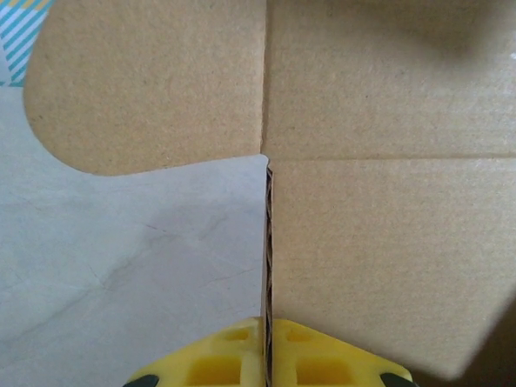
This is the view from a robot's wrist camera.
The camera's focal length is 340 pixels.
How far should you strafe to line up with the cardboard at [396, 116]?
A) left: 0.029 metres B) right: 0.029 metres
B

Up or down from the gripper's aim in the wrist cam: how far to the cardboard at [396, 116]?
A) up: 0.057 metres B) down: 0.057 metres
A

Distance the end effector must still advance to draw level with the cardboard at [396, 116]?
0.011 metres.

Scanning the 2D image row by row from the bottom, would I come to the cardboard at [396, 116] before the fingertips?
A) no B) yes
A

